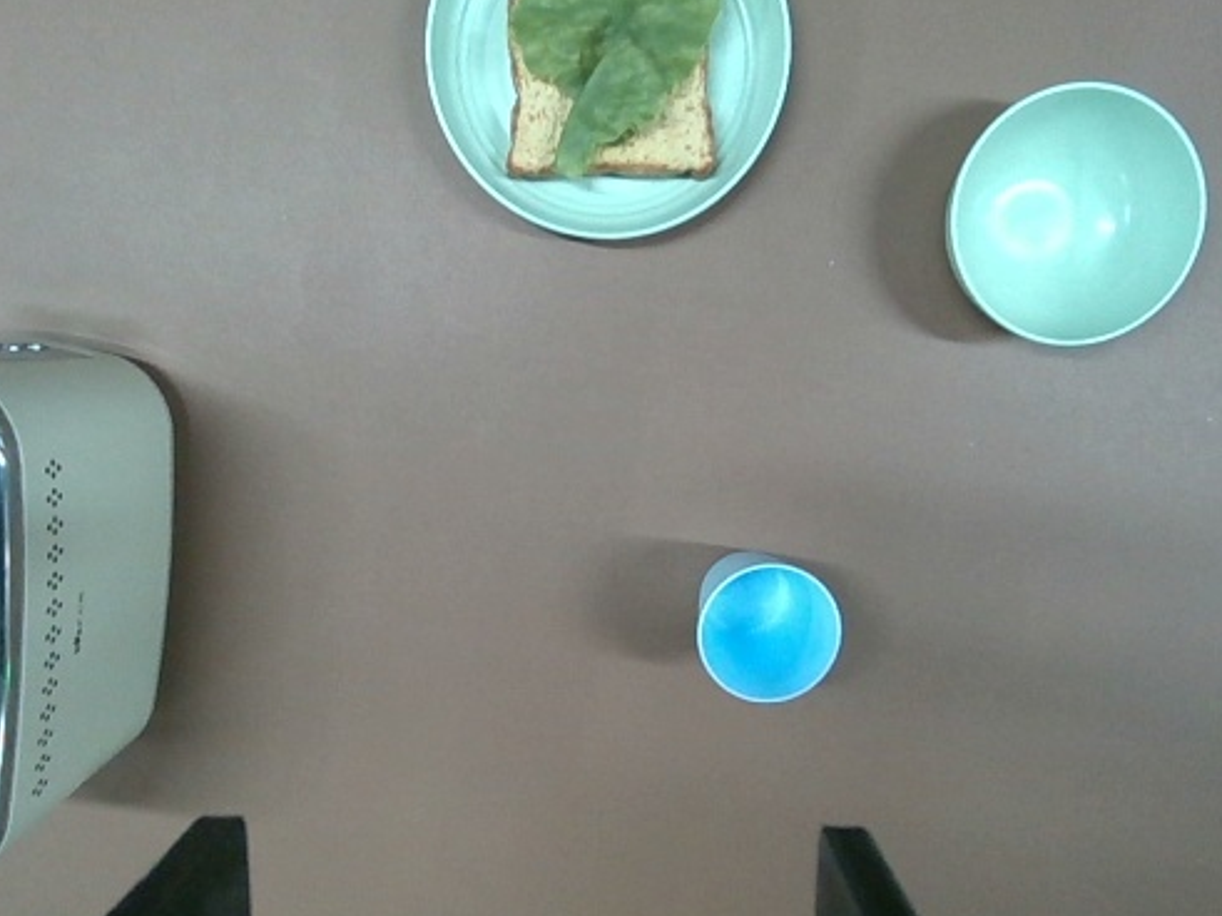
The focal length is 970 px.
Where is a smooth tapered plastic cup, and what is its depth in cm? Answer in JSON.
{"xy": [767, 616], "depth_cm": 58.2}
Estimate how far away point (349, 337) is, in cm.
57.4
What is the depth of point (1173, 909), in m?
0.633
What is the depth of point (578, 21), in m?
0.516
